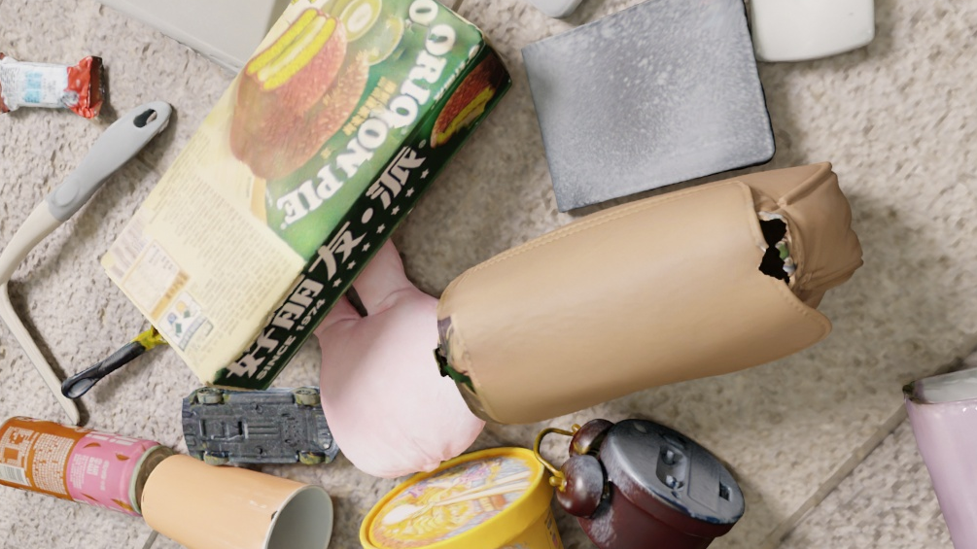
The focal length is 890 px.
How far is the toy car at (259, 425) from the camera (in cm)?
62.7
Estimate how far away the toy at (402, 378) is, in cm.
56.4
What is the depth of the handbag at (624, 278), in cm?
44.7
